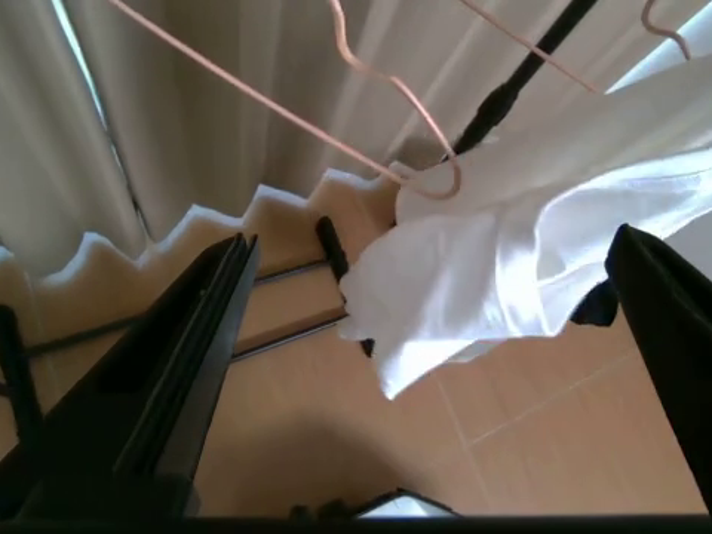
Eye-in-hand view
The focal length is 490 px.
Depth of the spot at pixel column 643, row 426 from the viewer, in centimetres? 145
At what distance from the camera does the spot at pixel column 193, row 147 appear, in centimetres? 92
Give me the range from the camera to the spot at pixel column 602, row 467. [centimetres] 137
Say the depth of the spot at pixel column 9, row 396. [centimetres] 100
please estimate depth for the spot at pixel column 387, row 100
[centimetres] 102
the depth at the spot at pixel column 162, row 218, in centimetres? 109
